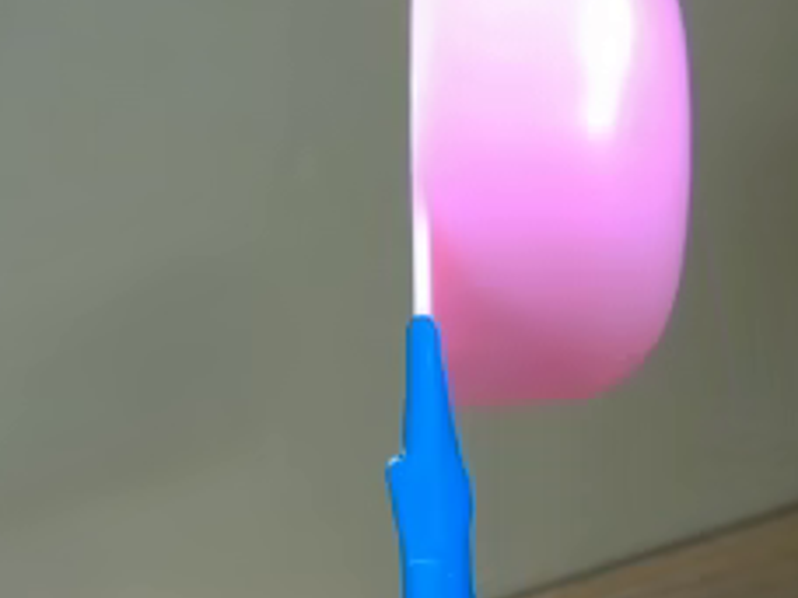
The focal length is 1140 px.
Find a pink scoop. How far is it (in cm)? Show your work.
Pixel: (551, 36)
Endpoints: (411, 139), (687, 139)
Size in pixels = 687 - 411 = 276 px
True size ≈ 3.4 cm
Depth = focal length · true size / size in pixels = 1140 · 3.4 / 276 = 14.0 cm
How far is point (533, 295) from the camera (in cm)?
14.2
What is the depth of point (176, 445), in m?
0.483
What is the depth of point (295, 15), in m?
0.379
